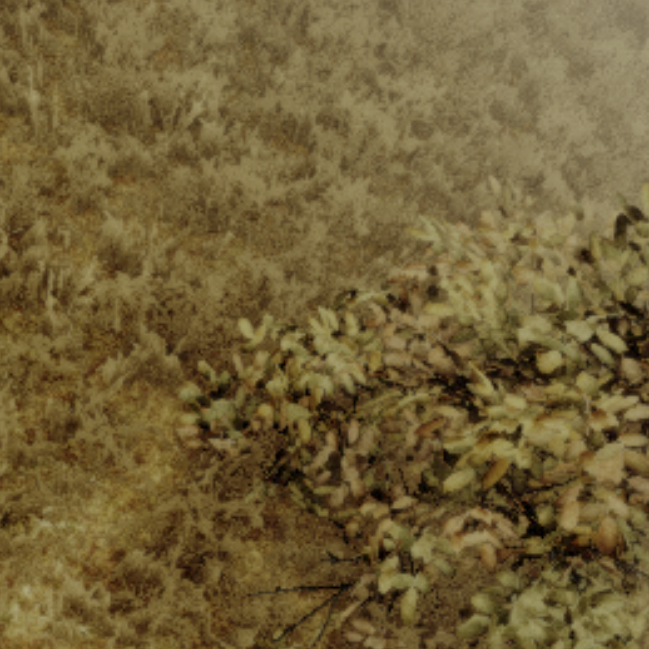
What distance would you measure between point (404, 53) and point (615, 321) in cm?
501

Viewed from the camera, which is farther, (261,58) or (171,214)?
(261,58)

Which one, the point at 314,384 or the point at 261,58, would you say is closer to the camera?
the point at 314,384

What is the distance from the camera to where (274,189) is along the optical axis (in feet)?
17.6

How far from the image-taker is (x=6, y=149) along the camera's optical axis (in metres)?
5.36

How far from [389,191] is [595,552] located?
4.06 metres

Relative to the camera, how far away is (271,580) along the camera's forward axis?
438cm

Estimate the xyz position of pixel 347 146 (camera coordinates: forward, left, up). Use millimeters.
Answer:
(6155, -167, 1283)

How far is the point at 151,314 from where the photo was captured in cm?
508

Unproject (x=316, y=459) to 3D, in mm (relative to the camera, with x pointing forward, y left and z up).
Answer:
(3718, 36, -654)

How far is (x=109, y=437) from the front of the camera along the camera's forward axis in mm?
4105

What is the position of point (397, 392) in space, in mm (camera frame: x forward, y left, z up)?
(3782, -344, -341)

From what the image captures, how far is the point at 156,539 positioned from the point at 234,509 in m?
0.47

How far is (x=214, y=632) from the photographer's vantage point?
410cm

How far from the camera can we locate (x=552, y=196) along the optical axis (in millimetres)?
6926

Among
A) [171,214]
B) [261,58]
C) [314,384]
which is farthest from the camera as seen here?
[261,58]

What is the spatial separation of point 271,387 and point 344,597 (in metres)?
1.44

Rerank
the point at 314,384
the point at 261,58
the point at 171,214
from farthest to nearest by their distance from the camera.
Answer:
the point at 261,58 > the point at 171,214 > the point at 314,384

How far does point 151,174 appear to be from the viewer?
5713 mm

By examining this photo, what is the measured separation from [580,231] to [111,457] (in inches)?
160

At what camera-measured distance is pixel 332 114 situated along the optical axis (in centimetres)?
663

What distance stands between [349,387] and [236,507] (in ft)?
3.33
